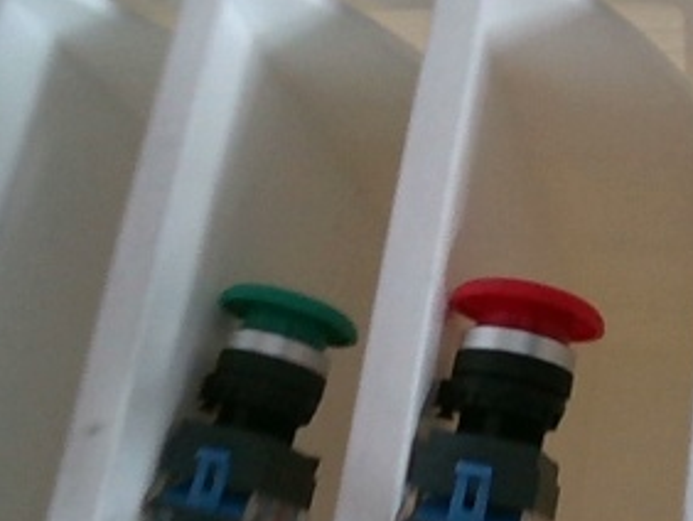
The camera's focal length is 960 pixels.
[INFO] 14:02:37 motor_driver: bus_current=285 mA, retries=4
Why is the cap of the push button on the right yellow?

It isn't yellow; it's red.

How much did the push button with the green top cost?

I can't tell its price from the photo.

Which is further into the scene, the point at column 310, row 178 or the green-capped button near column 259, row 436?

The point at column 310, row 178.

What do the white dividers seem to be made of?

They look like they are made of plastic.

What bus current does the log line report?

The log line reports a bus current of 285 mA.

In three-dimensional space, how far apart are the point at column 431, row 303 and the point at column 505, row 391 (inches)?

1.3 in.

